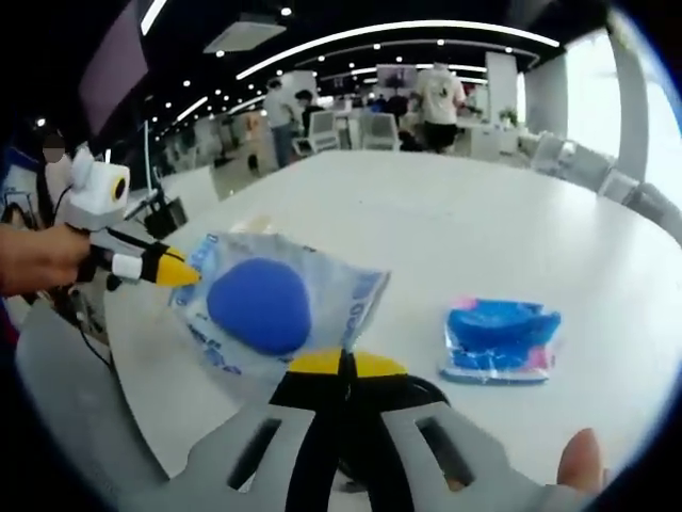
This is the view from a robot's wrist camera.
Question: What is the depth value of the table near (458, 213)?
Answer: 42.6 centimeters.

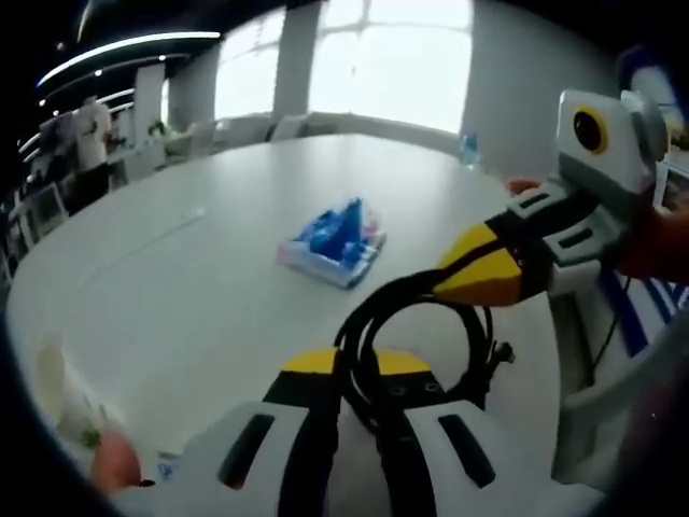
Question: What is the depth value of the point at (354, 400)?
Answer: 10.2 centimeters.

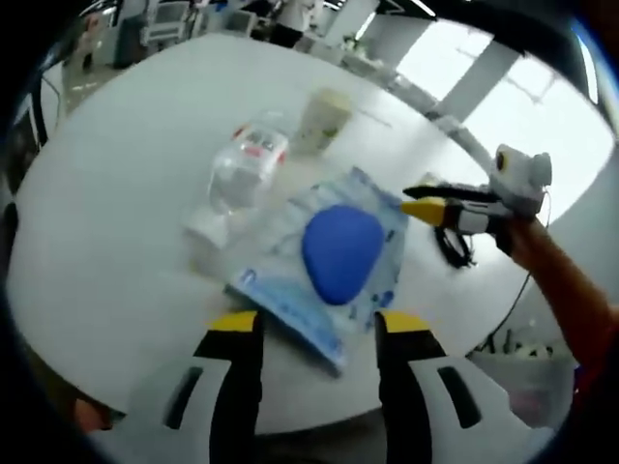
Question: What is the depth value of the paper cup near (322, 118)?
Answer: 21.6 centimeters.

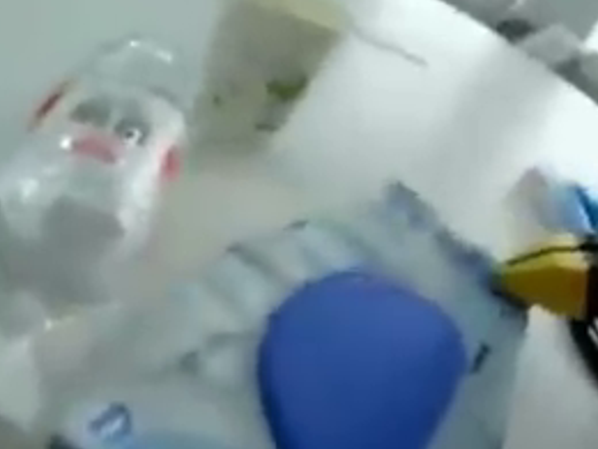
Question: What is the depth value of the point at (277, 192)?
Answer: 23.8 centimeters.

